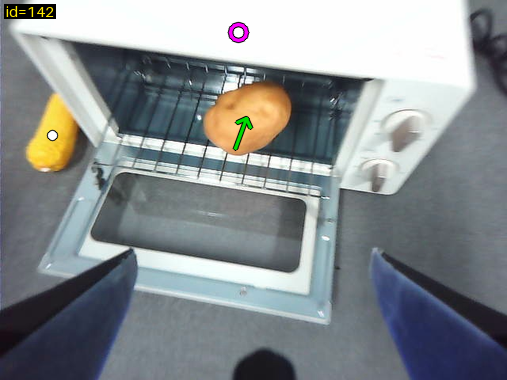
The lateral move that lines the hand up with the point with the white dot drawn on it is 25 centimeters to the left.
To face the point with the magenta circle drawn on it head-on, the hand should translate 2 centimeters to the left and 8 centimeters up.
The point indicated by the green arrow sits 22 centimeters from the gripper's fingertips.
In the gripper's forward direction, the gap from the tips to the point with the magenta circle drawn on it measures 19 centimeters.
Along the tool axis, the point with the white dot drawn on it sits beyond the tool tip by 31 centimeters.
